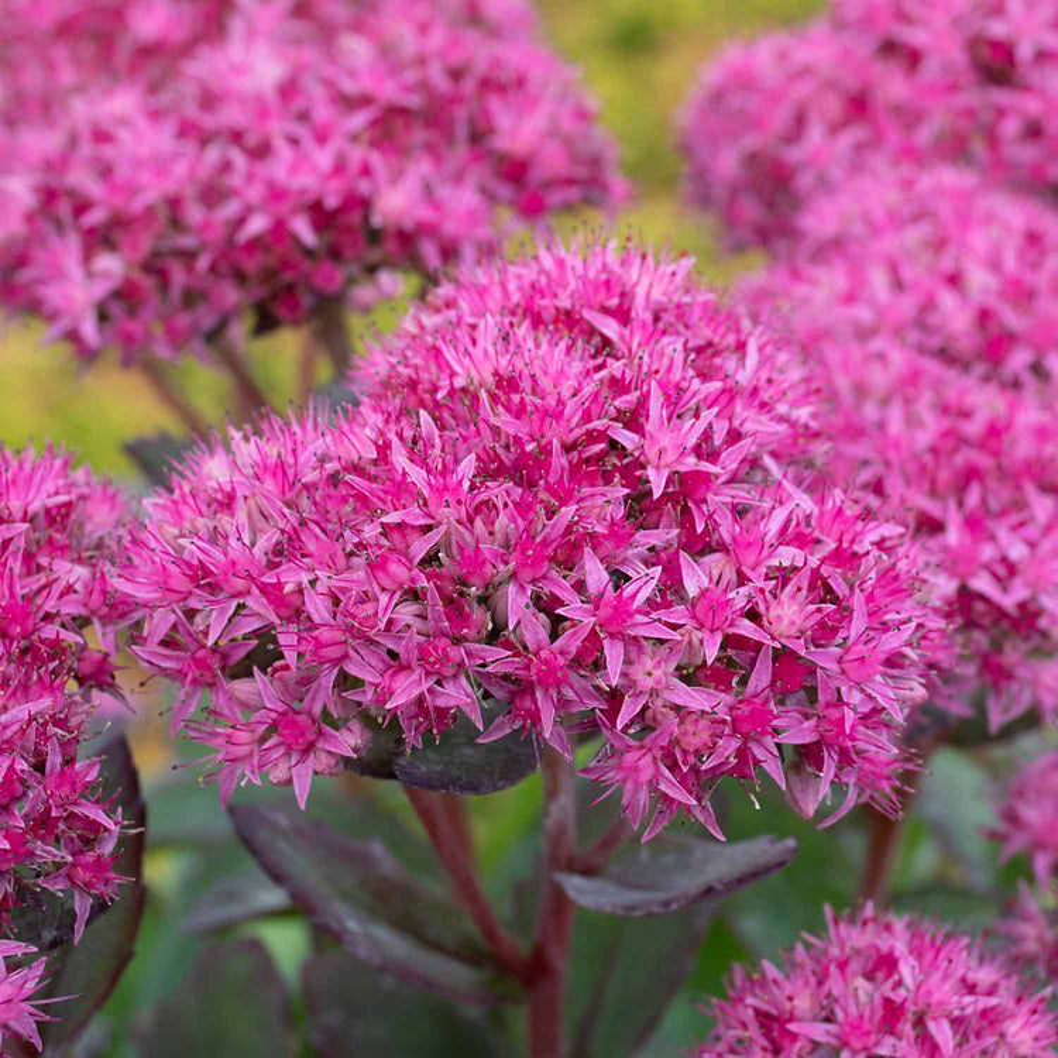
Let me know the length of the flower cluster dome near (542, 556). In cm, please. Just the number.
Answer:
7.2
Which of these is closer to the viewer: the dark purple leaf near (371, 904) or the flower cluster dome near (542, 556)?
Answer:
flower cluster dome
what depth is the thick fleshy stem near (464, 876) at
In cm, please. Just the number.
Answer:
23.1
